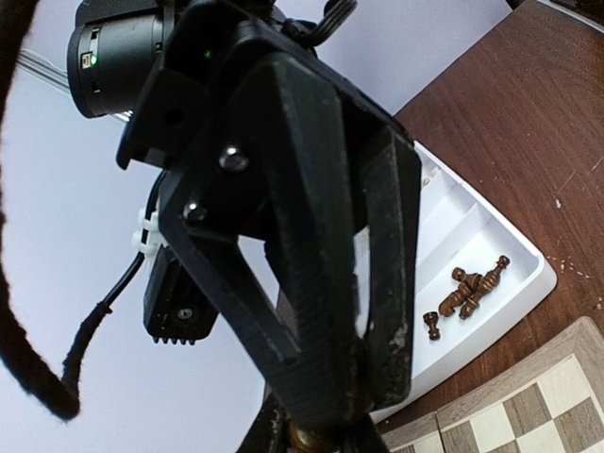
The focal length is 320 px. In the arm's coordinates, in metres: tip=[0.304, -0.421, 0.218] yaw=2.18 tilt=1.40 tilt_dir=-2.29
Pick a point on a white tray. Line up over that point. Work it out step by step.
White tray: at (464, 233)
Going straight down, the gripper lands at: (522, 426)
Gap right in the picture ~ 0.012 m, ignoring height (the point only appears left of the landing spot because of the viewpoint)
Gap up in the picture ~ 0.193 m
Picture right, in the arm's axes = (cos(yaw), sin(yaw)) = (cos(2.18), sin(2.18)) = (-0.572, 0.820)
Picture up, in the arm's axes = (-sin(yaw), cos(yaw)) = (-0.820, -0.572)
Move = gap right * picture right + gap up * picture up = 0.012 * (-0.572, 0.820) + 0.193 * (-0.820, -0.572) = (-0.165, -0.101) m
New position = tip + move = (0.304, -0.421) + (-0.165, -0.101) = (0.139, -0.522) m
Distance to move = sqrt((-0.165)**2 + (-0.101)**2) = 0.193 m
Lined up before the move (within 0.02 m)? 0.193 >= 0.02, so no
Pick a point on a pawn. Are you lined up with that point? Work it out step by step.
Pawn: at (492, 278)
Going straight down, the gripper lands at: (522, 426)
Gap right in the picture ~ 0.017 m, ignoring height (the point only appears left of the landing spot because of the viewpoint)
Gap up in the picture ~ 0.129 m
Picture right, in the arm's axes = (cos(yaw), sin(yaw)) = (cos(2.18), sin(2.18)) = (-0.572, 0.820)
Picture up, in the arm's axes = (-sin(yaw), cos(yaw)) = (-0.820, -0.572)
Move = gap right * picture right + gap up * picture up = 0.017 * (-0.572, 0.820) + 0.129 * (-0.820, -0.572) = (-0.116, -0.060) m
New position = tip + move = (0.304, -0.421) + (-0.116, -0.060) = (0.188, -0.481) m
Distance to move = sqrt((-0.116)**2 + (-0.060)**2) = 0.131 m
Lined up (within 0.02 m)? 0.131 >= 0.02, so no
